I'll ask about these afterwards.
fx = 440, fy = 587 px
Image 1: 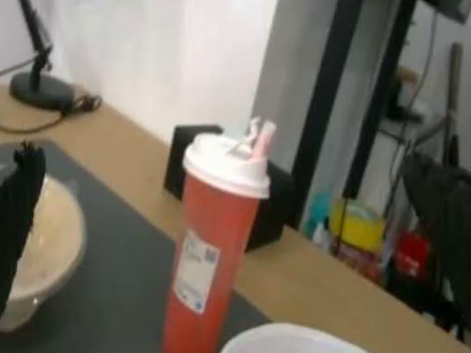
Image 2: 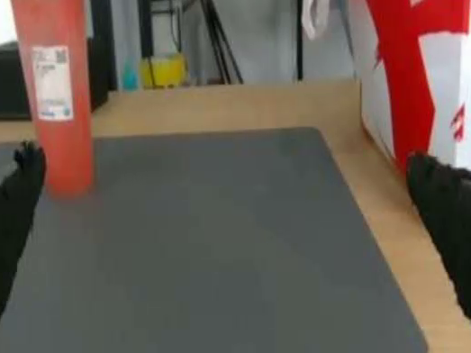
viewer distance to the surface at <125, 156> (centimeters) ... 58.1
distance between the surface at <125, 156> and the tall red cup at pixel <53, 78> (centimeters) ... 15.9
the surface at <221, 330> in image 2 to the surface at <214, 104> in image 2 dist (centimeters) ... 50.8
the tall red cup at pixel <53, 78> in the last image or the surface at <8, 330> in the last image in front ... surface at <8, 330> in the last image
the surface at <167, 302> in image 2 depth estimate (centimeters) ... 33.1
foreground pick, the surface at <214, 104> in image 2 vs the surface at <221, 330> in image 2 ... surface at <221, 330> in image 2
